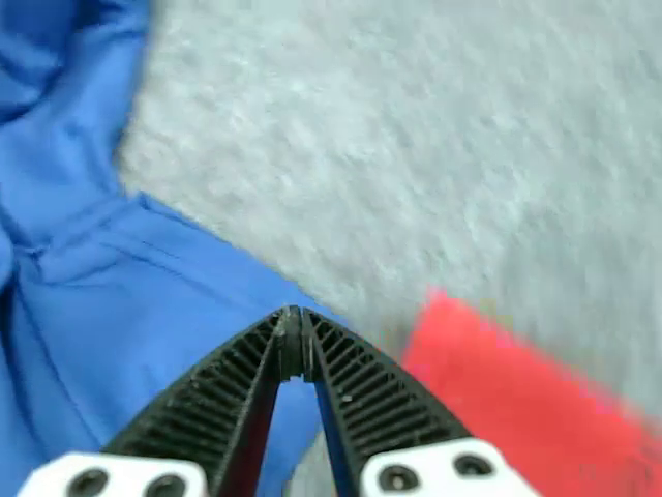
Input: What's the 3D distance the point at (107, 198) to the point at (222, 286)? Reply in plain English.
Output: Roughly 5.6 cm.
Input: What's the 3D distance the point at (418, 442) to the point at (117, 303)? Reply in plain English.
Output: Roughly 12.4 cm.
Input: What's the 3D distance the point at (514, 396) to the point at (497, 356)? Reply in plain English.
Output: Roughly 1.4 cm.
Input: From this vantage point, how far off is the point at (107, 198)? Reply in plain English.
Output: About 17.9 cm from the camera.
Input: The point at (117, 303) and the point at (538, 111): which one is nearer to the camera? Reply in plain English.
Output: The point at (117, 303), I think.
